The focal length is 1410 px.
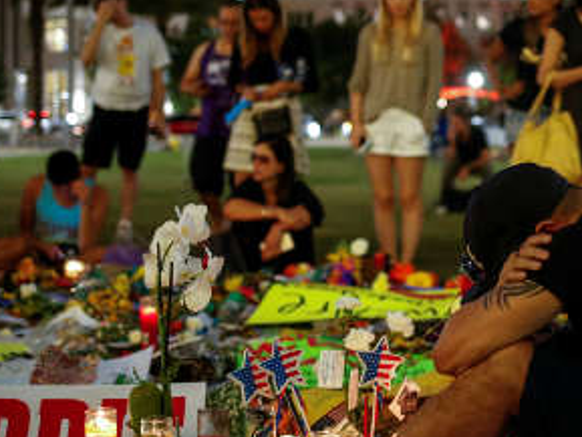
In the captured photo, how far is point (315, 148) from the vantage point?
41.7m

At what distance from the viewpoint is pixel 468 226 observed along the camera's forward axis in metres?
3.23

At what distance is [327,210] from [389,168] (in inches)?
236

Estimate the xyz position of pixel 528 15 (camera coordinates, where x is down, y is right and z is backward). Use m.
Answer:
(-1.33, 1.55, -9.17)

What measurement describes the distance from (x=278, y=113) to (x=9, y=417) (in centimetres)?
522

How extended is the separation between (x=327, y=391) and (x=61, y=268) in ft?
15.6

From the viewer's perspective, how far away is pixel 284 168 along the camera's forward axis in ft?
27.6

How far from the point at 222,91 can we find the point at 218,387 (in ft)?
17.2

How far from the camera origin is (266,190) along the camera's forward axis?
8.40m

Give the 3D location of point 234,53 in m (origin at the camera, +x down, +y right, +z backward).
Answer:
(-1.12, -0.38, -9.64)

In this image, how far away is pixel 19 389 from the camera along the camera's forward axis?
4.22 meters

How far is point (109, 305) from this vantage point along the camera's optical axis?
6831 millimetres

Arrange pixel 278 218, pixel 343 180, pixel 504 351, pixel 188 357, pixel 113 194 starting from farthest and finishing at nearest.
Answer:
pixel 343 180, pixel 113 194, pixel 278 218, pixel 188 357, pixel 504 351

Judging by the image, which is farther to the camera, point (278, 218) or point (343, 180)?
point (343, 180)

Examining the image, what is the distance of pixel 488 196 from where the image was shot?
313 cm

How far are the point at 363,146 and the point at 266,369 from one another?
16.1 ft

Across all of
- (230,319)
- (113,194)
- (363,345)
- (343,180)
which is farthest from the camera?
(343,180)

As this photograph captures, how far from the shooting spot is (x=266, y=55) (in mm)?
9405

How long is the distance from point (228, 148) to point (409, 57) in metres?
1.37

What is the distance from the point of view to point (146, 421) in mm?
3676

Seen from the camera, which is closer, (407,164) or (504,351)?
(504,351)

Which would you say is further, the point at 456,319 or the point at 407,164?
the point at 407,164

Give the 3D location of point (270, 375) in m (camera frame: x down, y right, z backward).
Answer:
(0.44, -0.06, -4.00)
